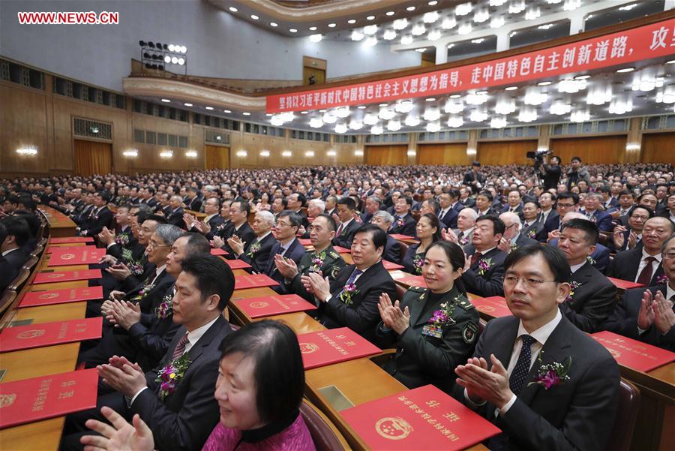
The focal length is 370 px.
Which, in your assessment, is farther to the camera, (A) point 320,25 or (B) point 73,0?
(A) point 320,25

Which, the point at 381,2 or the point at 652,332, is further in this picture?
the point at 381,2

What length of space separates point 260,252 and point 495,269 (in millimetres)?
2336

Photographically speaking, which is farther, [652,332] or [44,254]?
[44,254]

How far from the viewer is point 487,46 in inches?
782

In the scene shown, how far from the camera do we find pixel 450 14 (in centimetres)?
1695

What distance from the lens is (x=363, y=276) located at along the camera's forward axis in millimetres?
2586

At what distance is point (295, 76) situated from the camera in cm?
2398

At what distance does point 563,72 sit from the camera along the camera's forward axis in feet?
27.0

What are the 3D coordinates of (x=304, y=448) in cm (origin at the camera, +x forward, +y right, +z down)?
(104, -9, 62)

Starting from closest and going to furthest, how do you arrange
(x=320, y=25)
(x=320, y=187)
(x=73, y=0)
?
(x=320, y=187) → (x=73, y=0) → (x=320, y=25)

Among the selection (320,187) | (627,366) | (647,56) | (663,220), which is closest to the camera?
(627,366)

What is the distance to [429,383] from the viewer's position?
1979 mm

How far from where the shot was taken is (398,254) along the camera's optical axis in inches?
165

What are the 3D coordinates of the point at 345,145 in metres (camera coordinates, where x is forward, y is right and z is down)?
(28.22, 0.60, -6.03)

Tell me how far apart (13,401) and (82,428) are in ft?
1.58

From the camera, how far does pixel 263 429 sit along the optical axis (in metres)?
1.04

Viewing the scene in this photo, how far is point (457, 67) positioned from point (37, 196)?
11.8 meters

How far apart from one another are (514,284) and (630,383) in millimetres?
509

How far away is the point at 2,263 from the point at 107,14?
16609 millimetres

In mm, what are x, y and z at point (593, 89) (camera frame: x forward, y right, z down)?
(10414, 7174, -3802)

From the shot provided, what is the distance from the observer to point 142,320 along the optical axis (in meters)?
2.31

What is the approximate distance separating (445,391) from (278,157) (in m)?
24.0
